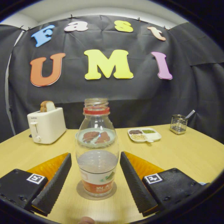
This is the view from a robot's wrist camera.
the white toaster at 46,126 camera distance: 36.9 cm
closest to lens, the spot at pixel 60,100 or the divided snack tray at 144,135: the divided snack tray at 144,135
the spot at pixel 69,157 z distance from camera: 12.4 cm
camera depth of the spot at pixel 79,69: 63.8 cm
which farther the spot at pixel 60,127 or the spot at pixel 173,144: the spot at pixel 60,127
the spot at pixel 174,149 depth value: 34.2 cm
estimated depth of the spot at pixel 165,173: 7.4 cm
measured distance the divided snack tray at 144,135 to the white toaster at 46,126: 47.0 cm
